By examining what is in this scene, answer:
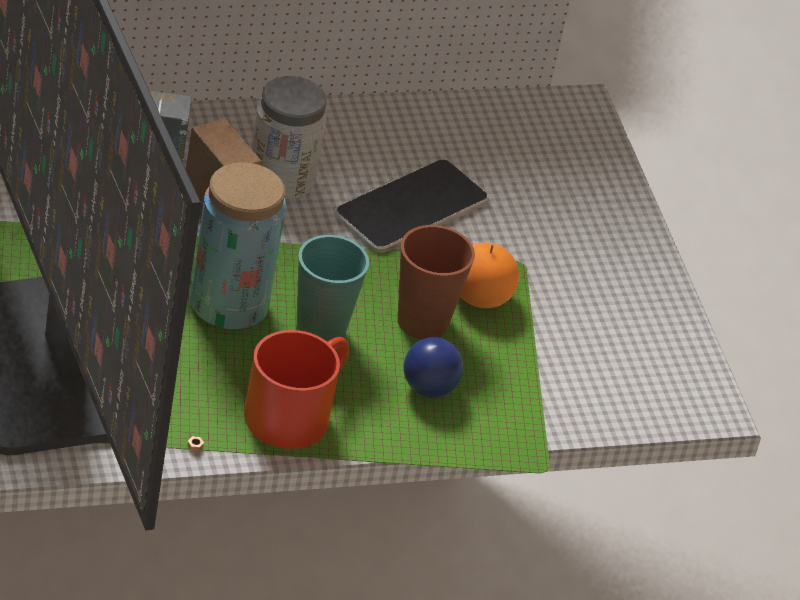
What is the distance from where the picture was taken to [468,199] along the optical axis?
338.3 centimetres

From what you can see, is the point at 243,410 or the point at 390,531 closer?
the point at 243,410

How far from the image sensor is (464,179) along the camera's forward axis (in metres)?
3.406

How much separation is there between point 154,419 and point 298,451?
32.2 centimetres

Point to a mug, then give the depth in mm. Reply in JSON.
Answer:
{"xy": [293, 387], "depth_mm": 3047}

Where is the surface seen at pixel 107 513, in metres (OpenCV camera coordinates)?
(-0.355, 0.259, 4.058)

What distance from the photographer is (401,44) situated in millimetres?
3682

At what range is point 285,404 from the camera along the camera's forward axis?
10.032 ft

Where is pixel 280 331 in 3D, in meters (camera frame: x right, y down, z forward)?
(-0.111, 0.029, 3.099)

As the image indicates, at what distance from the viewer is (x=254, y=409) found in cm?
308.6

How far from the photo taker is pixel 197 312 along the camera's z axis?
320.0 cm

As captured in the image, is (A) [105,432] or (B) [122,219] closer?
(B) [122,219]

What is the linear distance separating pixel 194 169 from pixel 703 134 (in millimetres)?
1617

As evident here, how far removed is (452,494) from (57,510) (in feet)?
1.624

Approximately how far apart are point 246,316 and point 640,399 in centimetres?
38.7

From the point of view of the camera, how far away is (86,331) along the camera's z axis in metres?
2.962

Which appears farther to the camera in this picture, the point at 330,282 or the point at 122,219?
the point at 330,282

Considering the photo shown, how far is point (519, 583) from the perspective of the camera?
4.075 meters

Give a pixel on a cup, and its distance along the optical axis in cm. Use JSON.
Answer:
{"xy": [329, 284], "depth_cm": 313.0}
